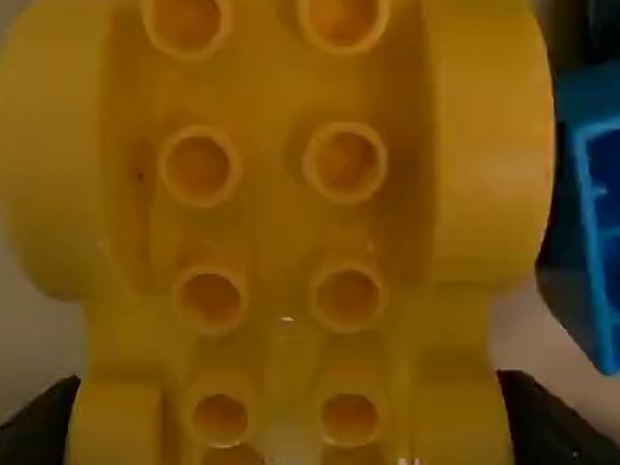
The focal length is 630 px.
Prompt: From where this photo was taken, how far away is the surface at (x=360, y=151)?
Response: 6.6cm

Prompt: distance the surface at (x=332, y=211) and the surface at (x=360, y=151)
Response: 0.7cm

Prompt: Please tell me the depth of the surface at (x=149, y=200) as seen from the camera.
Response: 7.0cm

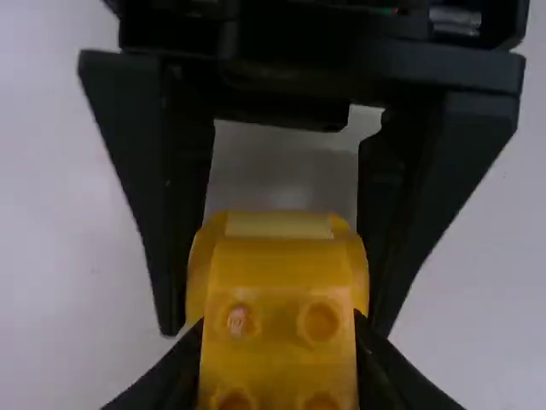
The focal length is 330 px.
Prompt: From where this photo was taken, how far away is the surface at (x=89, y=301)?
Response: 12.4cm

Prompt: distance the surface at (x=291, y=124) and the surface at (x=89, y=301)
Response: 9.9cm

Prompt: Please tell me the depth of the surface at (x=30, y=318) as seen from the camera.
Response: 12.0cm

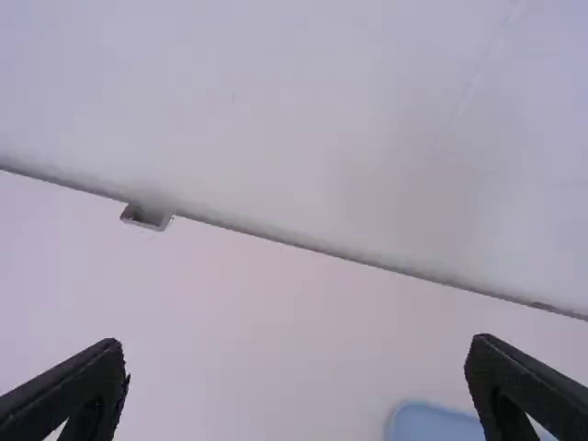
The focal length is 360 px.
Prompt: From where this photo was taken, how far away is the surface at (x=374, y=342)?
Response: 43.4cm

Prompt: distance the surface at (x=51, y=408) and the surface at (x=51, y=114)
Response: 47.9cm

Prompt: Please tell me the depth of the surface at (x=532, y=272) as seen from the camera.
Response: 46.5cm

